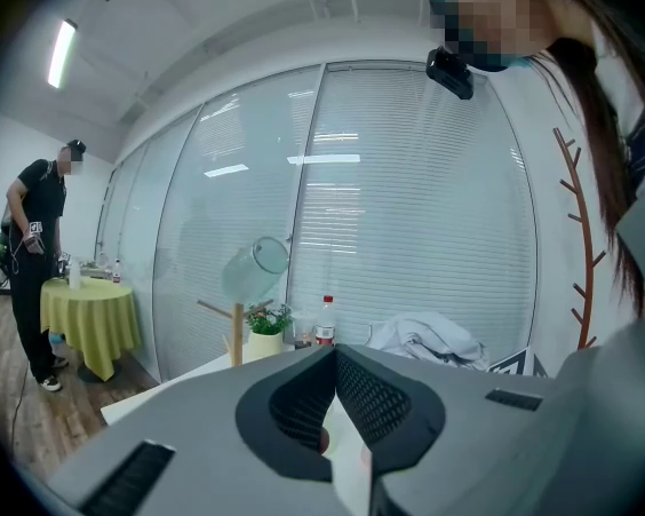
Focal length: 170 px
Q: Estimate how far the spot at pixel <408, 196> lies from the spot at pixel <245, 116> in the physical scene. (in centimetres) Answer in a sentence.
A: The spot at pixel <408, 196> lies at a distance from the spot at pixel <245, 116> of about 110.7 cm.
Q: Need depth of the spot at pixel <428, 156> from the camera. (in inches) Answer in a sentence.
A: Looking through the camera, the spot at pixel <428, 156> is about 23.4 in away.
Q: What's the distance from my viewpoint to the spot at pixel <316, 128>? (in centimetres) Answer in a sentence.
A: Measured from the camera, the spot at pixel <316, 128> is 74.1 cm away.
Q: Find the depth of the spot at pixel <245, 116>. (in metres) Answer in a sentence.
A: The camera sees the spot at pixel <245, 116> at a depth of 0.880 m.
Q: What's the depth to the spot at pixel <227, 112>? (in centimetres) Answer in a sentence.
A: The camera sees the spot at pixel <227, 112> at a depth of 94.2 cm.
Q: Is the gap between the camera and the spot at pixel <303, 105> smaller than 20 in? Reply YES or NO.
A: NO
